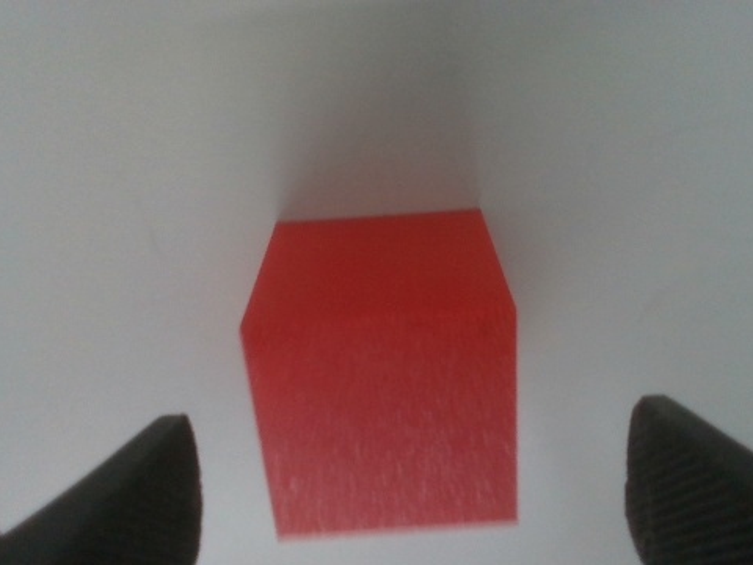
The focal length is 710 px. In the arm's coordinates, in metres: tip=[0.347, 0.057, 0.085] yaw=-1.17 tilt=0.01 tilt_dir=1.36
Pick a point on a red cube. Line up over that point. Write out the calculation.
Red cube: pixel (383, 374)
Spot straight below the gripper: (423, 427)
Gap right in the image ≈ -0.006 m
Gap up in the image ≈ 0.010 m
Image right, in the arm's axes = (cos(yaw), sin(yaw)) = (cos(-1.17), sin(-1.17)) = (0.390, -0.921)
Image up, in the arm's axes = (-sin(yaw), cos(yaw)) = (0.921, 0.390)
Move = gap right × image right + gap up × image up = -0.006 × (0.390, -0.921) + 0.010 × (0.921, 0.390) = (0.007, 0.009) m
Goal = tip + move = (0.347, 0.057) + (0.007, 0.009) = (0.354, 0.066) m
Length of the move = √(0.007² + 0.009²) = 0.011 m
Lined up already (within 0.02 m)? 0.011 < 0.02, so yes
